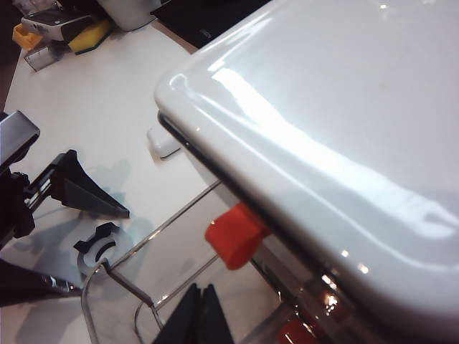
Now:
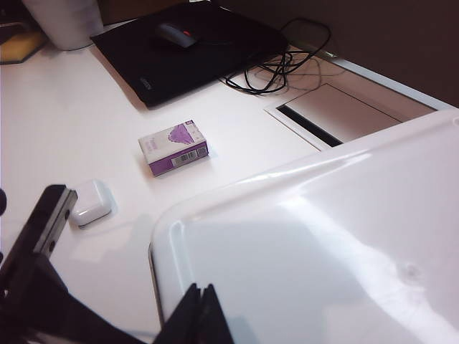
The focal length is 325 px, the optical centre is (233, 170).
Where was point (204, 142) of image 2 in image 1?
hidden
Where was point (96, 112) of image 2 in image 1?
[163, 71]
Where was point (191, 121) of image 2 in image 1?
hidden
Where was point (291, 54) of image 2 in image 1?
out of view
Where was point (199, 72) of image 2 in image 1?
hidden
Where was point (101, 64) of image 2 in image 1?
[163, 33]
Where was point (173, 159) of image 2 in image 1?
hidden
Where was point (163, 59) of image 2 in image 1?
[219, 12]
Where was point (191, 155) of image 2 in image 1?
hidden
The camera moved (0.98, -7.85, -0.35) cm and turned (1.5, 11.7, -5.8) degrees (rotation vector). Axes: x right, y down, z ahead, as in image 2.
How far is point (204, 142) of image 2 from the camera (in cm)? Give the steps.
In image 1: hidden, so can't triangulate
Depth ~ 39.9 cm
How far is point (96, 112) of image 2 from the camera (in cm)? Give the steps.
In image 1: (163, 71)
Lens distortion: small
Without the rotation = (163, 71) rotated by (-1.5, -11.7, 5.8) degrees = (101, 64)
Disparity in y = 64 - 112 = -48 px
Pixels from centre = 64 - 170 = -106 px
Depth = (focal length * move down - pixels from centre * move ahead) / disparity = (325 * (-7.85) - (-106) * (-0.35)) / (-48) = (-2551.25 - 37.1) / (-48) = -2588.35 / (-48) = 53.9 cm
